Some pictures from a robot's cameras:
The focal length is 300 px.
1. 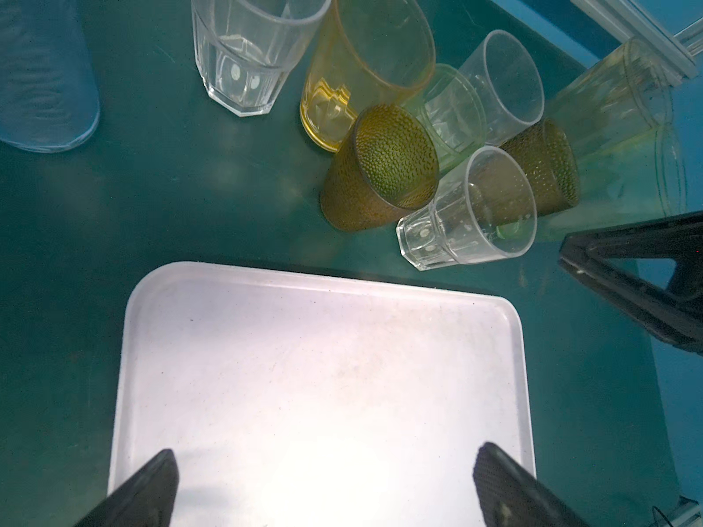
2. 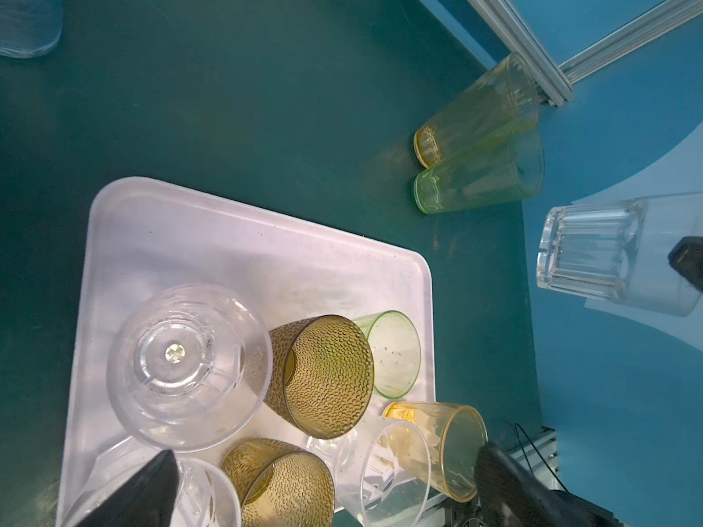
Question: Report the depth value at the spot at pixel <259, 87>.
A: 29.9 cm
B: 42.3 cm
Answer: A

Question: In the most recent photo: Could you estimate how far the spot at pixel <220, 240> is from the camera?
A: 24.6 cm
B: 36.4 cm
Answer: A

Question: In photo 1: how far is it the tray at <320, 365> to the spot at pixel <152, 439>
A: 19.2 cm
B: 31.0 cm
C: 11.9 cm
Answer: C

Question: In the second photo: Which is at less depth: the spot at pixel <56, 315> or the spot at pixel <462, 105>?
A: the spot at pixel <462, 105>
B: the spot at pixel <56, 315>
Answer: B

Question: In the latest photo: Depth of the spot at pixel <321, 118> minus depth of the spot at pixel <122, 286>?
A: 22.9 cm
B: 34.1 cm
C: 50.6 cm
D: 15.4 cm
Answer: D

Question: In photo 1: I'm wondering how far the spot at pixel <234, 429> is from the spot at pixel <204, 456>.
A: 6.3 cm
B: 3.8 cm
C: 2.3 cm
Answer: C

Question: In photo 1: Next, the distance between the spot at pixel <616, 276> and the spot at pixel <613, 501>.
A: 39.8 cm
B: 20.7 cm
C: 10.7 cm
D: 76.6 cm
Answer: A

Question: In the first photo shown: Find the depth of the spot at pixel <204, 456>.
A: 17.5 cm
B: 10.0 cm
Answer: A

